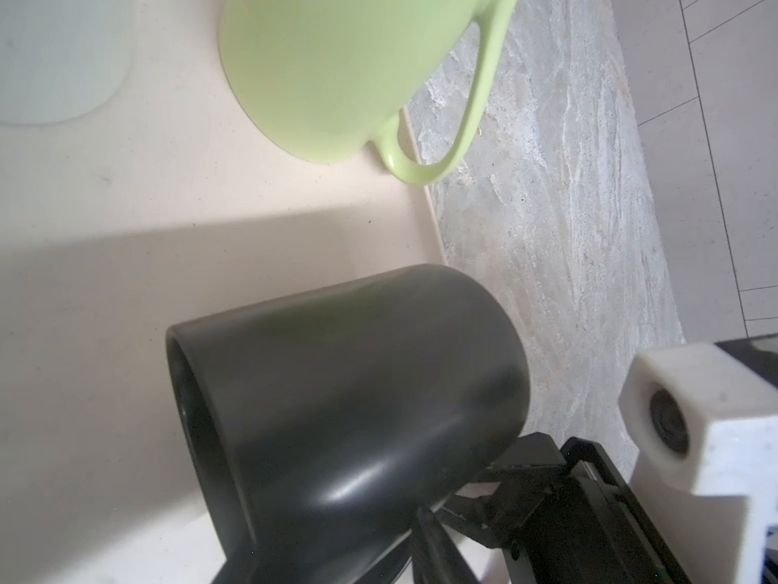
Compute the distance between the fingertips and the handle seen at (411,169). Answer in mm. 161
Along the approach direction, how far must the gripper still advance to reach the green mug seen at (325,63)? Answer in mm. 89
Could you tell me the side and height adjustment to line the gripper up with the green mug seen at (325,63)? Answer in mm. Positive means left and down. +4, -112
